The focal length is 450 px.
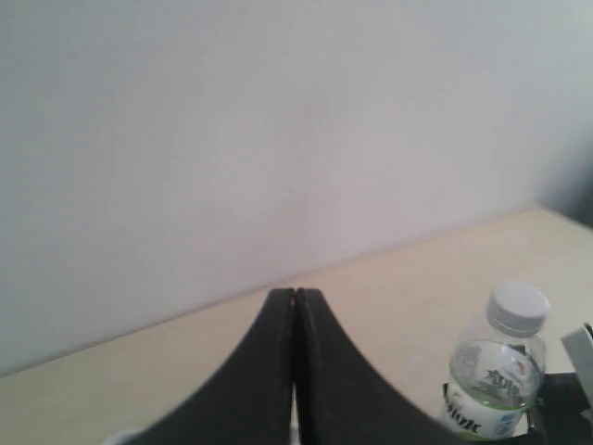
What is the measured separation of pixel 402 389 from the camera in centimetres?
53.7

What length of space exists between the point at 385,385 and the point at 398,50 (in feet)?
1.831

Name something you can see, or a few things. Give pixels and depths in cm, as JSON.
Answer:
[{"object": "bottle", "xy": [491, 394], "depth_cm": 36.3}]

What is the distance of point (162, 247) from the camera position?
56.7cm

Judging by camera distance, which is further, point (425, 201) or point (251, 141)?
point (425, 201)

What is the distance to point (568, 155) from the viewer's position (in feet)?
3.064

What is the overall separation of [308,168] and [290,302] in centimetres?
51.0

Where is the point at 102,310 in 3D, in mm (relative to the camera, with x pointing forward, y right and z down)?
(570, -238, 134)

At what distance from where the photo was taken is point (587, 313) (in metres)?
0.672

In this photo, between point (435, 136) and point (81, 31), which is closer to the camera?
point (81, 31)

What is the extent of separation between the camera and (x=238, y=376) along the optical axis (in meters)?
0.076

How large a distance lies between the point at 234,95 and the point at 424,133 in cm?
31.4

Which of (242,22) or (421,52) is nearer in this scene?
(242,22)

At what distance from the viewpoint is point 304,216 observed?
2.163 feet

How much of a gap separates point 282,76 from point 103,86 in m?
0.191

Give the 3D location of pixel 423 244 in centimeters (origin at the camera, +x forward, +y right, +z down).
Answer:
(81.6, 23.1, 7.6)

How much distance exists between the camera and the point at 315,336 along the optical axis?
0.298 feet

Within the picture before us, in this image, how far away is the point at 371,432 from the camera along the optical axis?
0.200ft
